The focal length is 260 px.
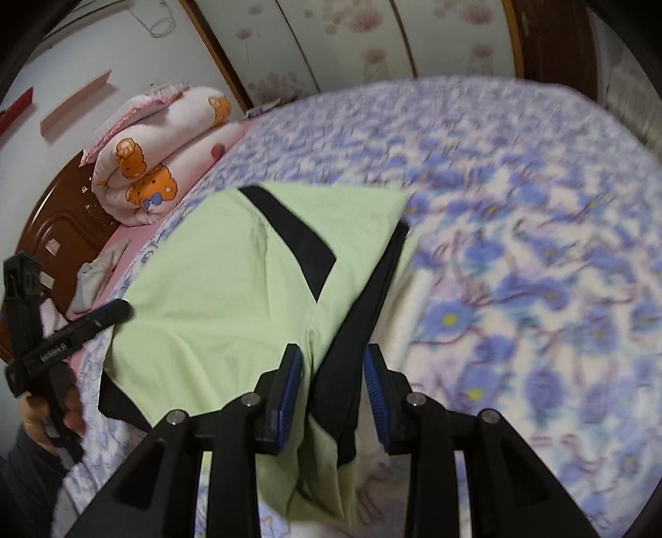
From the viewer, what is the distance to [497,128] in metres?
0.384

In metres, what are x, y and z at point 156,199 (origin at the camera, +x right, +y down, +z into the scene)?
(-0.615, -0.298, 0.696)

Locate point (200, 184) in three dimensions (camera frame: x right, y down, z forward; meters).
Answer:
(-0.428, -0.326, 0.702)

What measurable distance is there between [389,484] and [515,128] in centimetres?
65.6

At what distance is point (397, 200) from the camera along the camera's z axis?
0.656 ft

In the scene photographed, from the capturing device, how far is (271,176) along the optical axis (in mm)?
548

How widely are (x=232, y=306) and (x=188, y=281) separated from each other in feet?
0.190

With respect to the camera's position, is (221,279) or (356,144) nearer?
(221,279)

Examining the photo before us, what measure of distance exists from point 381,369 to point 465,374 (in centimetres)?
13.6

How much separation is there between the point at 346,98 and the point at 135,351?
1057mm

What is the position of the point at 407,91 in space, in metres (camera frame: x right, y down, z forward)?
(0.271, -0.692, 0.683)

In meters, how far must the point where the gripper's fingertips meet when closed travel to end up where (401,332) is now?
0.097

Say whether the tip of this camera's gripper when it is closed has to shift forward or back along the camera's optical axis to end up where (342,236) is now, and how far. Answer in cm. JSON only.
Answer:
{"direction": "forward", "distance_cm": 6.0}

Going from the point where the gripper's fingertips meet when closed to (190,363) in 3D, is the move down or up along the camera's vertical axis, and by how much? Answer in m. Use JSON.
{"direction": "down", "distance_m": 0.022}

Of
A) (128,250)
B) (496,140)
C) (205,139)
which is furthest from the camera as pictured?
(205,139)

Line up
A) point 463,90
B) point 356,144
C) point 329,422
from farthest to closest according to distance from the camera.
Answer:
point 463,90 > point 356,144 > point 329,422

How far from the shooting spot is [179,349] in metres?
0.170

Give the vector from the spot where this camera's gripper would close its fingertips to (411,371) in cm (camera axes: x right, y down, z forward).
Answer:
(6.8, 3.9, 7.5)

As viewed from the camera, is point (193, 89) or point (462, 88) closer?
point (462, 88)

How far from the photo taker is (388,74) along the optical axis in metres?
1.222

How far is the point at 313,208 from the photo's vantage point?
23.1 cm

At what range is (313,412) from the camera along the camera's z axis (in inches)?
4.22

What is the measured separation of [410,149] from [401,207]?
0.300 metres

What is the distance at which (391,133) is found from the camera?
49.0cm

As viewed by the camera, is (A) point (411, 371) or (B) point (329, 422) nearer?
(B) point (329, 422)

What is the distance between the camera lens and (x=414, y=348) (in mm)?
215

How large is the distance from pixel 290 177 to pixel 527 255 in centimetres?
46.5
